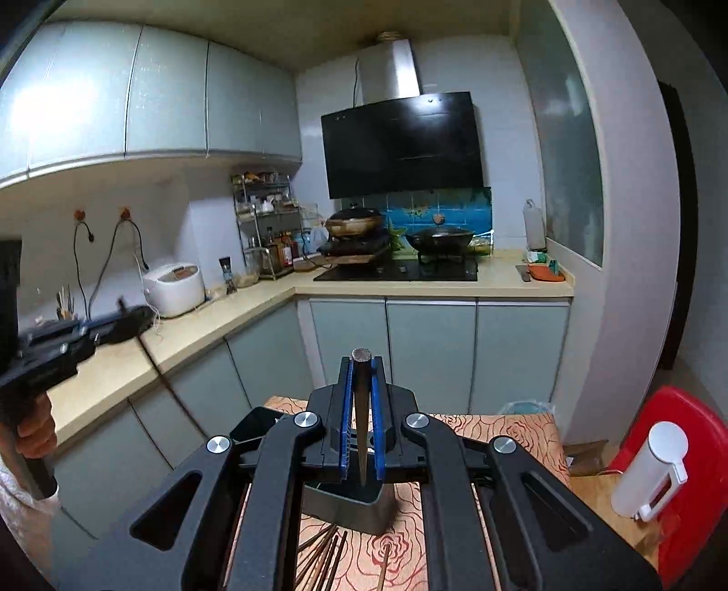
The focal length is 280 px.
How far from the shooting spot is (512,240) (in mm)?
1350

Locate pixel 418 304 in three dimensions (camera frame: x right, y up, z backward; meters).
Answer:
(0.222, -0.024, -1.081)

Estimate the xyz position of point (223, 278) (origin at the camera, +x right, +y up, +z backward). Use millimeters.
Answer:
(-709, 99, -1318)

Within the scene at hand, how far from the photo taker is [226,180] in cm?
129.0

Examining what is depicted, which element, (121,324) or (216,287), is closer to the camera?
(121,324)

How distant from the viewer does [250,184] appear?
4.396ft

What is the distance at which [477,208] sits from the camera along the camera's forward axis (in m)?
1.36

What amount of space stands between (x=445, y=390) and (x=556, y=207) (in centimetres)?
99.1

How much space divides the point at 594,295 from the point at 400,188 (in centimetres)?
106.2

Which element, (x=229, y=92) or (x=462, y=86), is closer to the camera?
(x=229, y=92)

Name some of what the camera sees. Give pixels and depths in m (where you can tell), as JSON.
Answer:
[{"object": "rose-patterned tablecloth", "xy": [401, 555]}, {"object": "beige counter", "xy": [191, 328], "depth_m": 0.894}, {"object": "organizer box", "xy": [351, 505], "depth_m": 0.270}, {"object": "red chair", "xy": [704, 445]}, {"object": "white rice cooker", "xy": [175, 289], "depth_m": 0.981}]

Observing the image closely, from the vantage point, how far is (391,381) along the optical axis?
4.145ft

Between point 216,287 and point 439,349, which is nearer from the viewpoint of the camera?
point 439,349

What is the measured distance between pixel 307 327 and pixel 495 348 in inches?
33.85

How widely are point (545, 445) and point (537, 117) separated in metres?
1.44

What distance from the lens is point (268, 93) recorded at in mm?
1247

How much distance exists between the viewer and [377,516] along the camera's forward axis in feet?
0.90

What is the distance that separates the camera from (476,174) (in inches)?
47.59
